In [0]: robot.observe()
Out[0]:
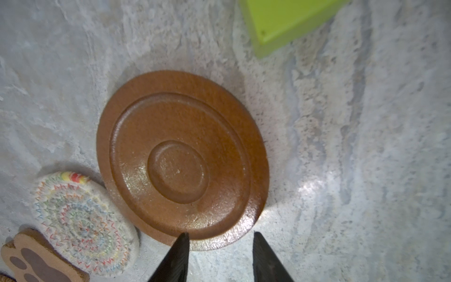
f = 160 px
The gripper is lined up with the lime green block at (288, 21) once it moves 21 millimeters right and 99 millimeters up.
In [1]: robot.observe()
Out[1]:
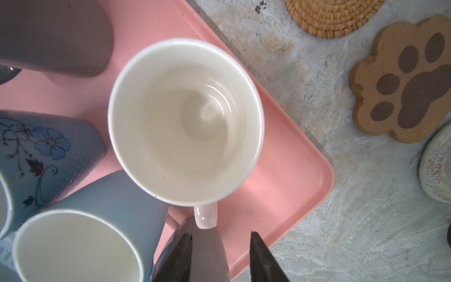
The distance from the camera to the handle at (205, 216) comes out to 114 millimeters.
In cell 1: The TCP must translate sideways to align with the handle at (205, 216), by 10 millimeters left.
